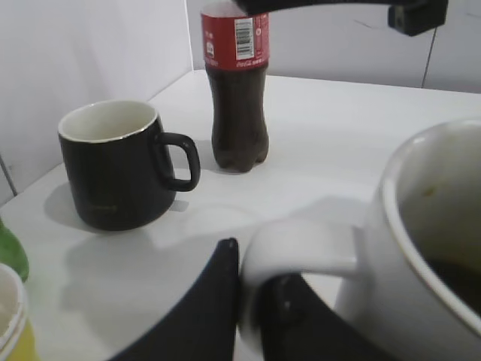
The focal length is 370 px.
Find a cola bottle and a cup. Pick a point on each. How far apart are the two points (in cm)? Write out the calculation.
Cola bottle: at (236, 37), depth: about 31.7 cm
Cup: at (114, 141), depth: about 28.4 cm
Difference across the image: about 13.0 cm
Depth difference = 31.7 - 28.4 = 3.3 cm
Total distance = sqrt(difference across the image^2 + depth difference^2) = sqrt(13.0^2 + 3.3^2) = 13.4 cm
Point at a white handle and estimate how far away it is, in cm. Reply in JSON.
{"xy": [289, 246], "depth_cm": 8.9}
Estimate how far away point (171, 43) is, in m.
0.607
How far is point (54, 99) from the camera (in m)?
0.401
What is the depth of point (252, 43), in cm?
32.4
